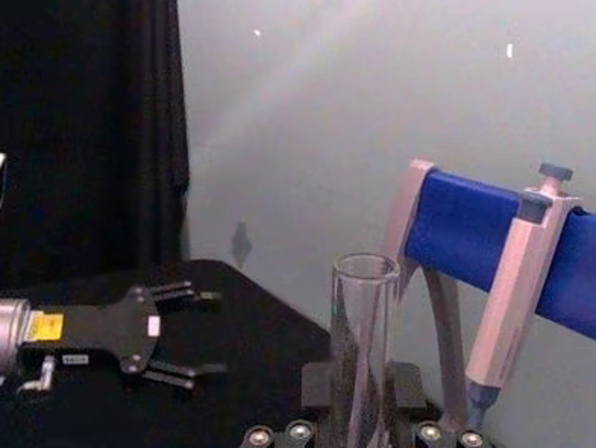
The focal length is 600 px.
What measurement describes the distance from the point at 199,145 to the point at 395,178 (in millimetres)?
488

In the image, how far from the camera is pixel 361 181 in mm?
680

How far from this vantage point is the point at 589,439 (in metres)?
0.477

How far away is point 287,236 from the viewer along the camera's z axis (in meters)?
0.834

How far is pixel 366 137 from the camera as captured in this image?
0.663 m

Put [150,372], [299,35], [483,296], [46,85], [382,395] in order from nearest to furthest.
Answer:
[382,395]
[150,372]
[483,296]
[299,35]
[46,85]

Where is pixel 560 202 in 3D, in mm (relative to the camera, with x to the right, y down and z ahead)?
(150, -12, 332)

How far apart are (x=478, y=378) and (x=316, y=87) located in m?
0.464

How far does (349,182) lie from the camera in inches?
27.56

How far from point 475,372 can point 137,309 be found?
271mm

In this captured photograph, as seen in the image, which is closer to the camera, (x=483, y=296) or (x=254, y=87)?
(x=483, y=296)

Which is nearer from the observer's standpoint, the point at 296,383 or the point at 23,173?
the point at 296,383

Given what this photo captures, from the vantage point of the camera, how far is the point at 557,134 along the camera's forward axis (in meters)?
0.461

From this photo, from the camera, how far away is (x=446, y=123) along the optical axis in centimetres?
55.9

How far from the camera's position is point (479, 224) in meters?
0.398

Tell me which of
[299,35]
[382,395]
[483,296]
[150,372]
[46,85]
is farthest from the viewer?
[46,85]

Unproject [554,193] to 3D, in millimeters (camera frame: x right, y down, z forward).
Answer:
(147, -17, 334)

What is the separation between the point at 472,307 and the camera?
563 millimetres

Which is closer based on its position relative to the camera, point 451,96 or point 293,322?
point 451,96

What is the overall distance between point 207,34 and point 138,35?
12.9 centimetres

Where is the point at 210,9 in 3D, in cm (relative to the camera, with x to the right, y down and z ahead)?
(-13.6, -33.3, 92.1)

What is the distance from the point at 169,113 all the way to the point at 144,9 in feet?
0.573

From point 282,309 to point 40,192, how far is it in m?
0.452
